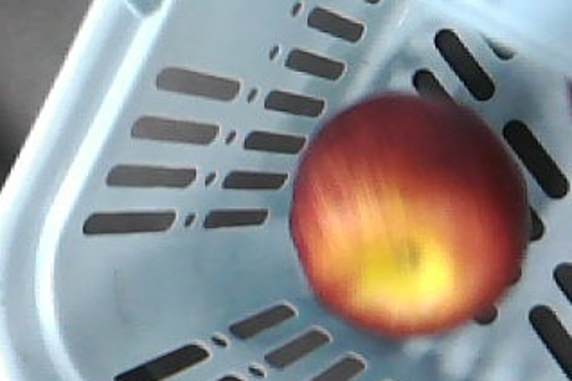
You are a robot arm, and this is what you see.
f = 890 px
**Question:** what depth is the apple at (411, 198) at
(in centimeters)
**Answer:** 26.8 centimeters

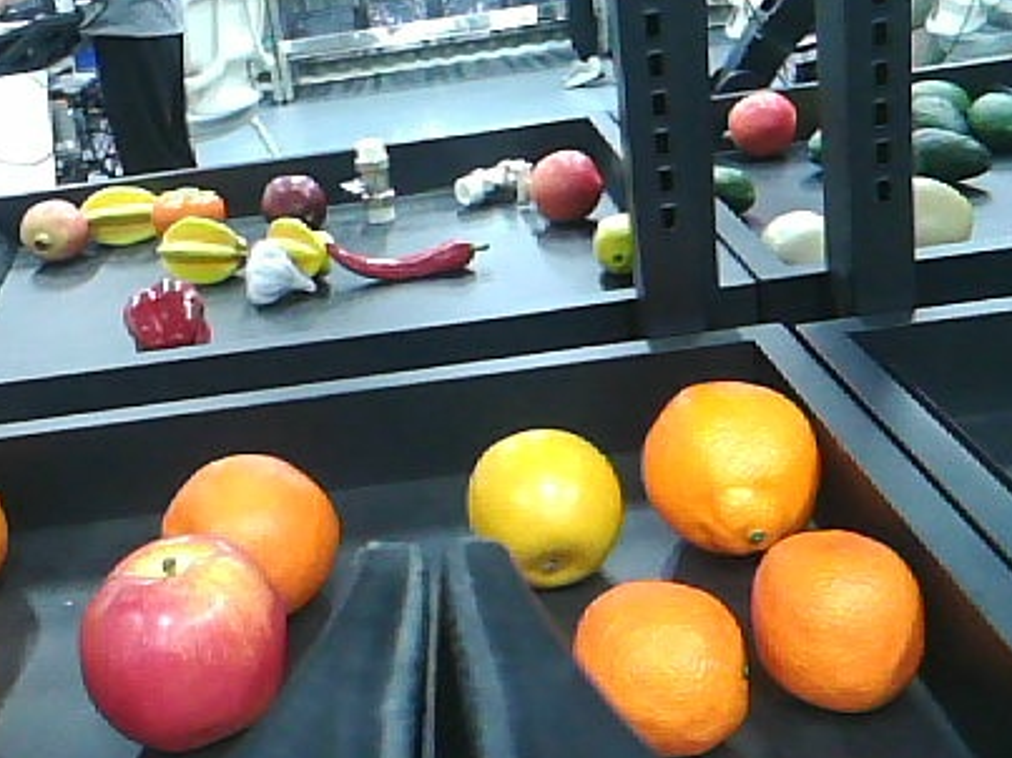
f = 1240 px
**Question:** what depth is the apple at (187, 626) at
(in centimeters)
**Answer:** 56.2 centimeters

